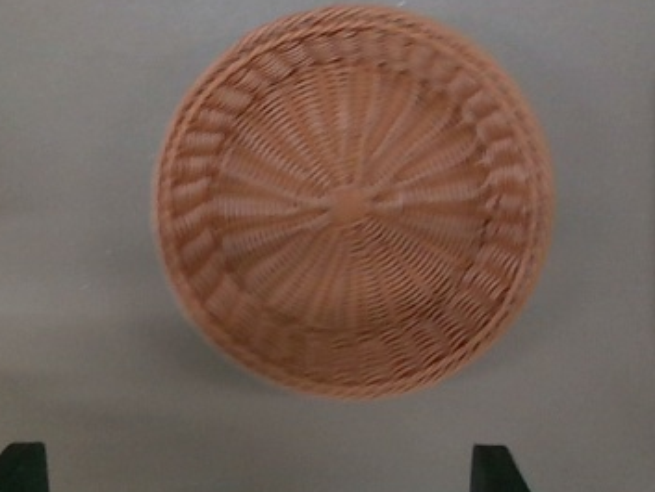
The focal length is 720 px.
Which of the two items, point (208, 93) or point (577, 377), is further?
point (577, 377)

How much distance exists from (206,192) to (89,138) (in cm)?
10.6

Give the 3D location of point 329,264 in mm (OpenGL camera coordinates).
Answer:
(1, -15, -580)

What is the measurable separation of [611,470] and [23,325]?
522mm

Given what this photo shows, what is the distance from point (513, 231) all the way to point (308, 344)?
0.599ft

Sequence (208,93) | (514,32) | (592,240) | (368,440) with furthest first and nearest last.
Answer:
1. (368,440)
2. (592,240)
3. (514,32)
4. (208,93)

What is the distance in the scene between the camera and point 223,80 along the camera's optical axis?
50.8 cm

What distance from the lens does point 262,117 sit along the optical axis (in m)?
0.553

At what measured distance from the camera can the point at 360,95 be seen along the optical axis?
21.56 inches

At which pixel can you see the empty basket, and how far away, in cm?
(351,223), 57.1 cm

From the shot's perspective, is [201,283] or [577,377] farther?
[577,377]

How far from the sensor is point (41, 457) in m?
0.155

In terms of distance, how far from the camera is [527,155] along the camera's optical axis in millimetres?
519

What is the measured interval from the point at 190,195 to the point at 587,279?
32.9 cm

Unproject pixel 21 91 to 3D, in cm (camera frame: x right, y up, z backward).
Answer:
(-24.3, 12.2, -56.3)

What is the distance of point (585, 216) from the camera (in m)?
0.583

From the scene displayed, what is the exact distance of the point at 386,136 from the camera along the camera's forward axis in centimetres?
55.5

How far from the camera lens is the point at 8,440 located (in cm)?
63.0
